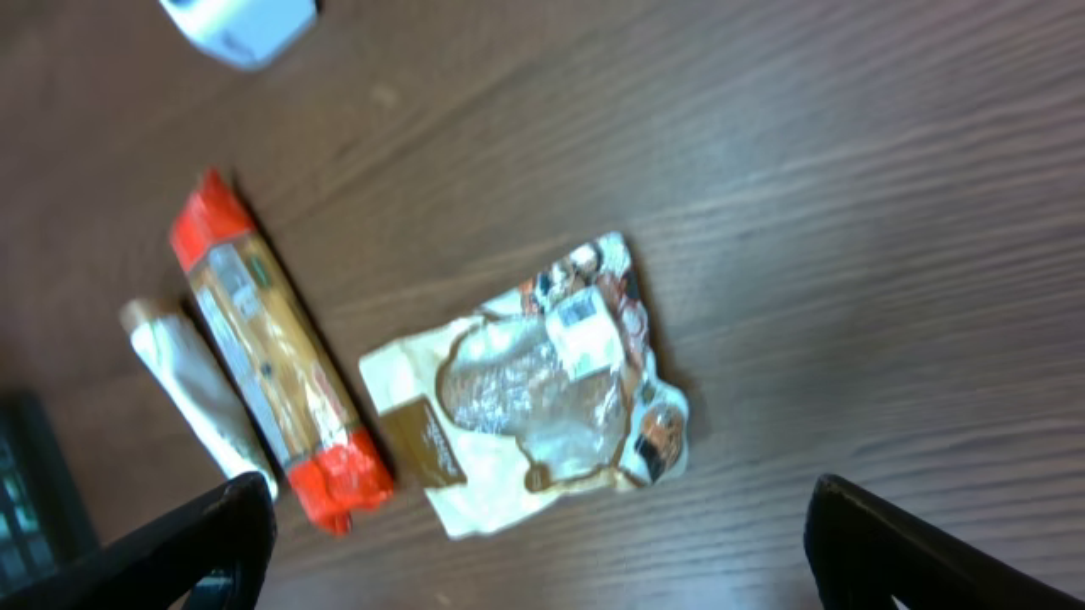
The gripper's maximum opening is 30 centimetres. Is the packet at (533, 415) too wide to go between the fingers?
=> no
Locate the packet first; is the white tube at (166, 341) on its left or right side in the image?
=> left
